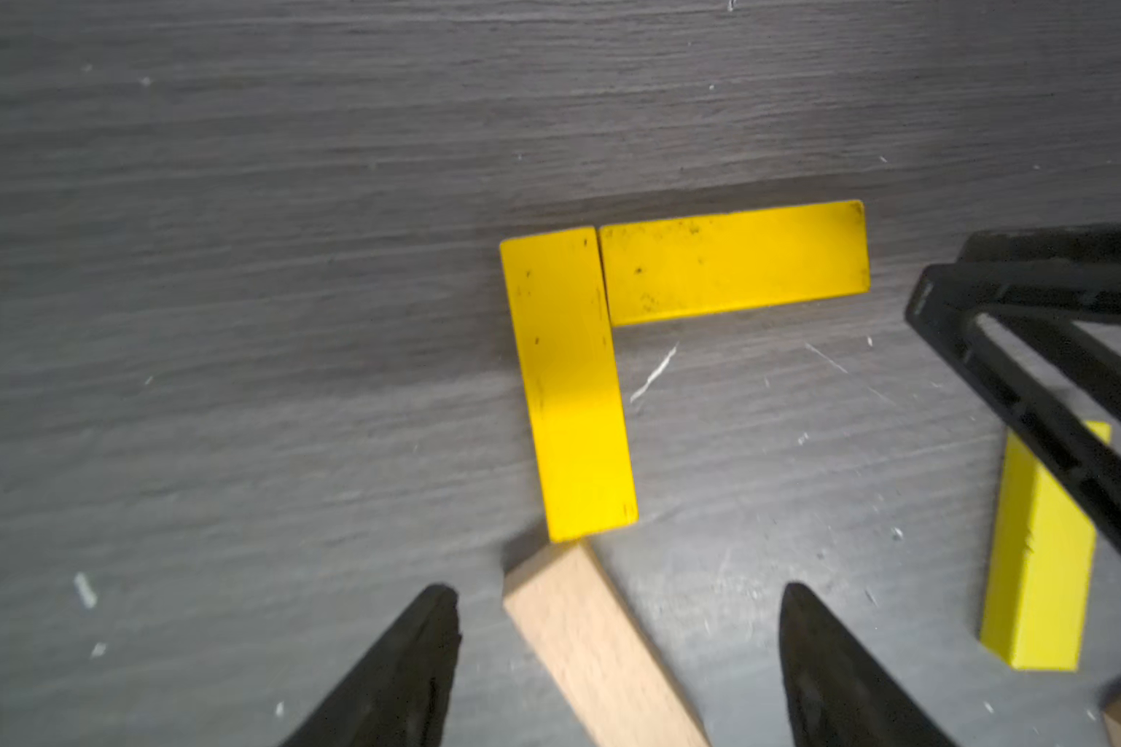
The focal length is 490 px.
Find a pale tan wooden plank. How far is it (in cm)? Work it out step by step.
Location: (604, 667)
Edge pixels: (565, 700), (652, 645)
Apparent size = sqrt((652 - 565)^2 + (700 - 645)^2) = 103 px
Physical size ≈ 3.1 cm
Distance = focal length * physical size / apparent size = 490 * 3.1 / 103 = 14.7 cm
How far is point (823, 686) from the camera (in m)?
0.075
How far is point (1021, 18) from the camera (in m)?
0.186
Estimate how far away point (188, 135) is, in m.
0.145
